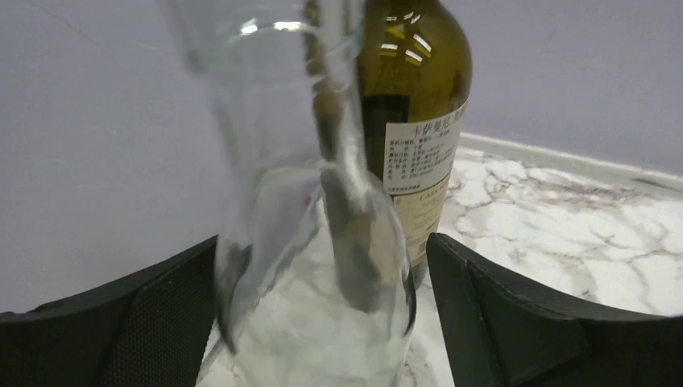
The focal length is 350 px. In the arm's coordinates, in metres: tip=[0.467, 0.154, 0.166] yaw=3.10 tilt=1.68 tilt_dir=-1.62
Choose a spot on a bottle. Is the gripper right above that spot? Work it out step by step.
Bottle: pixel (416, 56)
Going straight down, the gripper lands at: (341, 371)
Offset right in the picture ~ 0.040 m
Offset up in the picture ~ 0.052 m
Picture right, in the arm's axes = (cos(yaw), sin(yaw)) = (cos(3.10), sin(3.10)) = (-0.999, 0.042)
Picture up, in the arm's axes = (-sin(yaw), cos(yaw)) = (-0.042, -0.999)
Move = offset right * picture right + offset up * picture up = 0.040 * (-0.999, 0.042) + 0.052 * (-0.042, -0.999) = (-0.042, -0.050) m
Target = tip + move = (0.467, 0.154) + (-0.042, -0.050) = (0.425, 0.104) m
Length of the move = sqrt((-0.042)**2 + (-0.050)**2) = 0.065 m
Lined up (within 0.02 m)? 0.065 >= 0.02, so no
